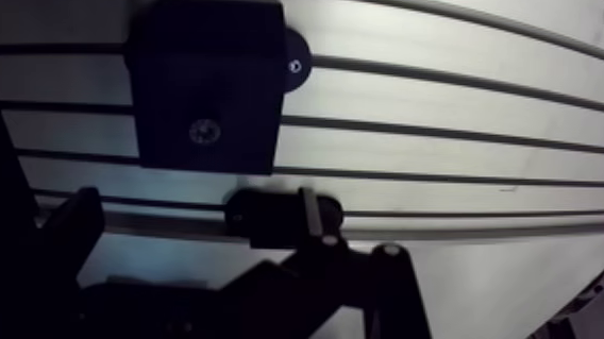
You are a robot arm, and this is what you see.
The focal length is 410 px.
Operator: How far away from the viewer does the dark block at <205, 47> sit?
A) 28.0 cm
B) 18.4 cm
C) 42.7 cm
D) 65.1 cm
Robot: B
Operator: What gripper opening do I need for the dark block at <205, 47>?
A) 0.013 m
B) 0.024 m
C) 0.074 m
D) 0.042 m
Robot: C
